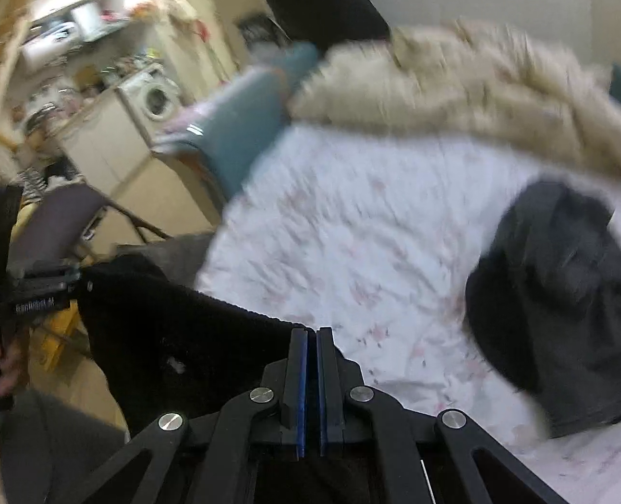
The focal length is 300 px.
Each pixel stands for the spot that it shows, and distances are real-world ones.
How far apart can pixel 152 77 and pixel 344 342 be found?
301.3 centimetres

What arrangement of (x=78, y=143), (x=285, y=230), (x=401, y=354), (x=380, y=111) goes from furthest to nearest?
(x=78, y=143) > (x=380, y=111) > (x=285, y=230) > (x=401, y=354)

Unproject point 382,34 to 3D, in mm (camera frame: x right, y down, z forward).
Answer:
(308, -953, 1001)

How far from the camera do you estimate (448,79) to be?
0.68m

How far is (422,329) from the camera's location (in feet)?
1.37

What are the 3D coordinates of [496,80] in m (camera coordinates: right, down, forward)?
(0.526, -0.493, 0.610)

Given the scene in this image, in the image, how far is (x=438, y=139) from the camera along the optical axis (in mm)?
706

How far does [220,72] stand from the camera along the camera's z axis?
294.5 cm

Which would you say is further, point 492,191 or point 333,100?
point 333,100

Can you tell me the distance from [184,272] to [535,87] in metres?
1.02

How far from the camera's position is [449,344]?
38.4 cm

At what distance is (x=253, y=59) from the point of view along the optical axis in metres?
1.32

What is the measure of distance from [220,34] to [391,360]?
150.65 inches

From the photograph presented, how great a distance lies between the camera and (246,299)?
0.53 m

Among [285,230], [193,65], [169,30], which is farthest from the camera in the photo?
[193,65]

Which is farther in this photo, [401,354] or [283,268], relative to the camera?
[283,268]

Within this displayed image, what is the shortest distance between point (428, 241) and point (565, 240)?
0.845 feet

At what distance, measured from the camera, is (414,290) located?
18.25 inches

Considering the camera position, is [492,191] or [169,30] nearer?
[492,191]

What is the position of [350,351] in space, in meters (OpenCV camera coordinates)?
(0.060, 0.149, 0.425)

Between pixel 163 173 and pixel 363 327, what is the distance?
2367 mm

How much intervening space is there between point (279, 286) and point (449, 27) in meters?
1.13

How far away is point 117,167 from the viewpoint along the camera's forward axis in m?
2.14
